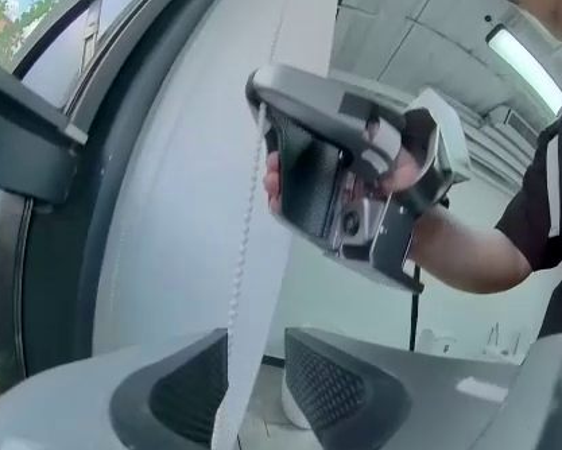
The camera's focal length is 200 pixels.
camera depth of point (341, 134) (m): 0.12
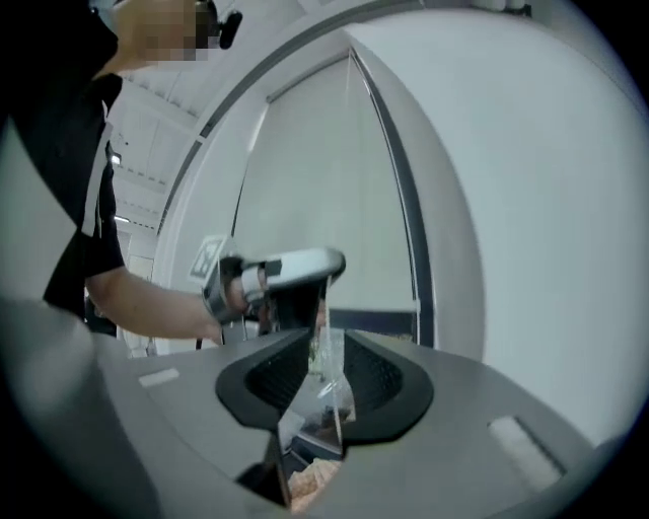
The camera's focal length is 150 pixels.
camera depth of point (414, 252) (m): 0.28
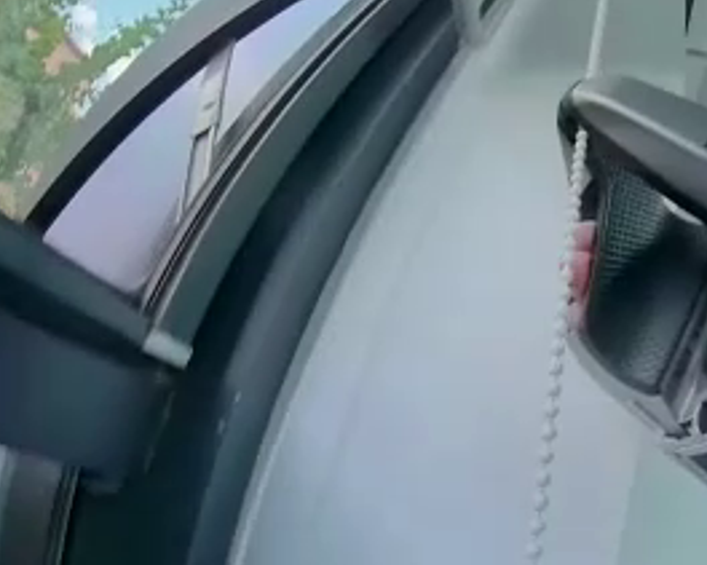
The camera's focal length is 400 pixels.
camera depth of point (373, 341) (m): 0.26
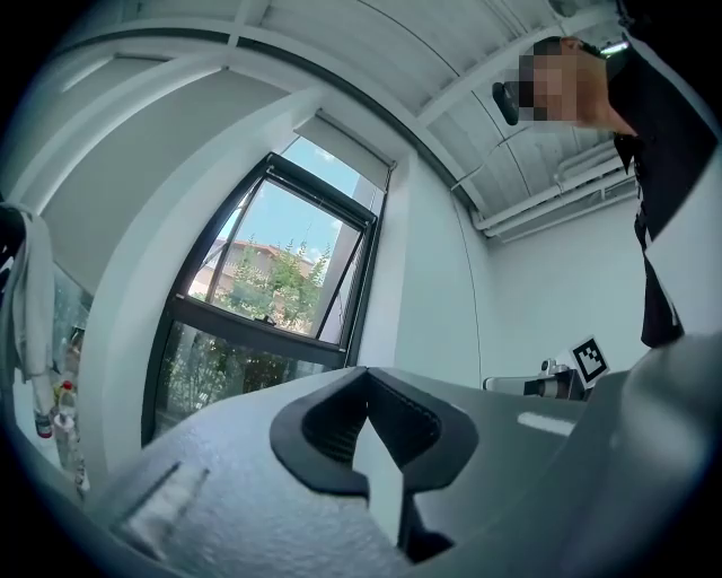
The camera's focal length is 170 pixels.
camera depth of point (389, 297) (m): 0.68
